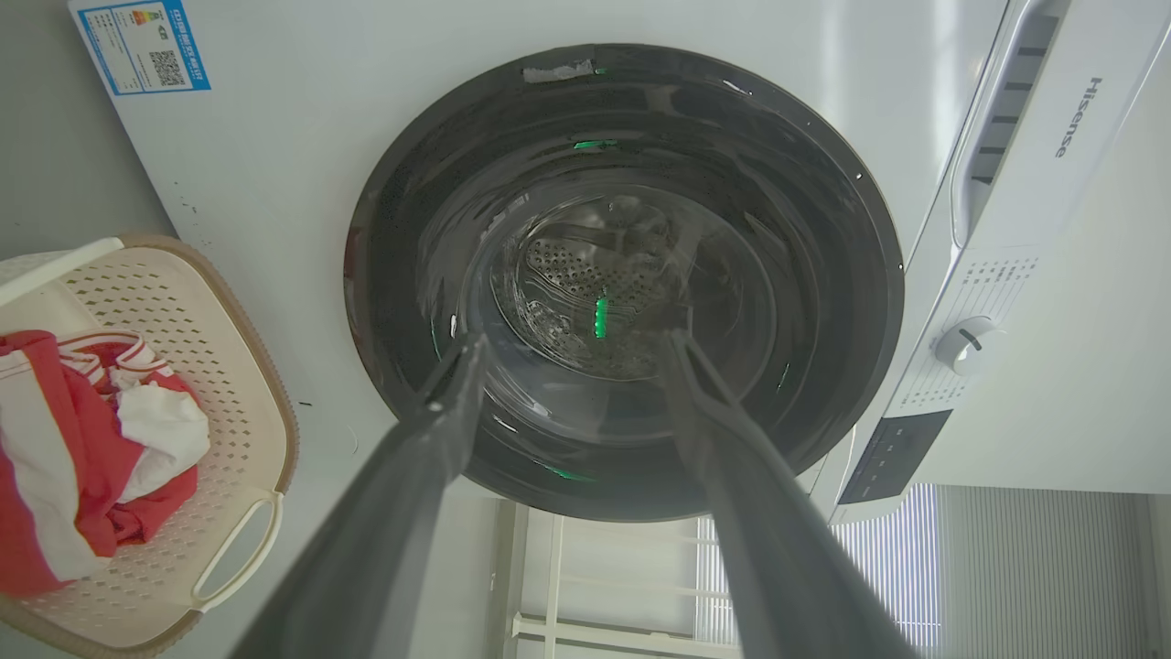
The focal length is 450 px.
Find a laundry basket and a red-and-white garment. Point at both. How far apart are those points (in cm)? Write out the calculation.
Laundry basket: at (135, 282), depth ≈ 37.7 cm
Red-and-white garment: at (103, 419), depth ≈ 35.7 cm
Gap in the image plane ≈ 11.7 cm
Depth gap = 37.7 - 35.7 = 2.0 cm
Total distance = √(gap in the image plane² + depth gap²) = √(11.7² + 2.0²) = 11.9 cm
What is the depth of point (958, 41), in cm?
29.6
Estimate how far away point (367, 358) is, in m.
0.46
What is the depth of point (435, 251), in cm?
40.7
